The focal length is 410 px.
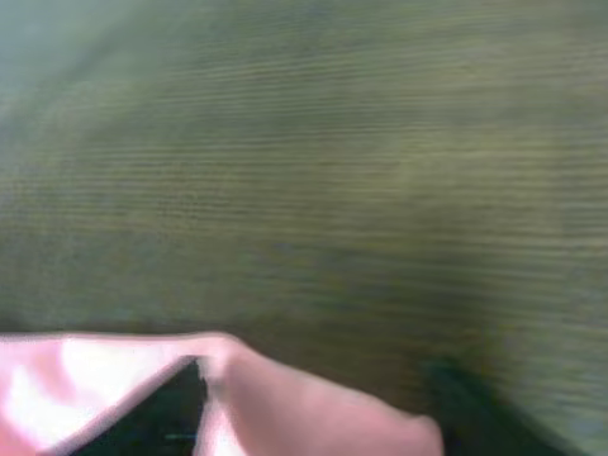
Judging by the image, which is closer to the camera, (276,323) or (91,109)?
(276,323)

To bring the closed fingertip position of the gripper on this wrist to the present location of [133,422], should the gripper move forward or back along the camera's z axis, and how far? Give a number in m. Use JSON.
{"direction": "back", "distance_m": 0.032}

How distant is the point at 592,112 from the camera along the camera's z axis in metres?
0.110

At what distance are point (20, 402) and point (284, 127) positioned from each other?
10.8cm

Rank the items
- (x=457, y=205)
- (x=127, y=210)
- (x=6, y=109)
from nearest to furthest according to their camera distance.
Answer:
(x=457, y=205)
(x=127, y=210)
(x=6, y=109)

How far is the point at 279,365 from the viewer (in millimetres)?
107

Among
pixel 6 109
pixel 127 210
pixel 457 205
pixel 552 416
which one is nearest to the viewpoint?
pixel 552 416

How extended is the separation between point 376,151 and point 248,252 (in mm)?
49

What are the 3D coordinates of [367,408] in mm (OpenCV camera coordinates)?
(15, 43, 98)

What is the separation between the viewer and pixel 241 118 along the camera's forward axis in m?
0.141

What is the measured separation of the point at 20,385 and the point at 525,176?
148 mm

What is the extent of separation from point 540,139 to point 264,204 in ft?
0.268

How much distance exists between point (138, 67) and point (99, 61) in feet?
0.069

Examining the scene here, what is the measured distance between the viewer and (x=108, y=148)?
15.3 cm

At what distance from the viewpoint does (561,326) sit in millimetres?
97

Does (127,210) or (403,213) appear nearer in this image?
(403,213)

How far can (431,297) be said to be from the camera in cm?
10.7

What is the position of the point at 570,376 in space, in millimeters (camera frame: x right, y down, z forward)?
(62, 35, 93)

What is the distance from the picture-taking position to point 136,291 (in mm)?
131

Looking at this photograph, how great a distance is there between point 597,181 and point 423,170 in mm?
44

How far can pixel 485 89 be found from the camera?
121mm

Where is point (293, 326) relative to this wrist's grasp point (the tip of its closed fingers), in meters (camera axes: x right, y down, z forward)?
(-0.005, -0.007, 0.020)

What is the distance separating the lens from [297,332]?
114mm

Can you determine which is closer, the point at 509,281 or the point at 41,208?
the point at 509,281

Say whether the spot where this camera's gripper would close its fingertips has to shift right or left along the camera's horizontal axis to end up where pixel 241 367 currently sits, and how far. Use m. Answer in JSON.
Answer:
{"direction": "left", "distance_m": 0.018}

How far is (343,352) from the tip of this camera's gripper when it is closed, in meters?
0.016

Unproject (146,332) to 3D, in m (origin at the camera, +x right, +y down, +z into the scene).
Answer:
(-0.048, 0.032, 0.126)
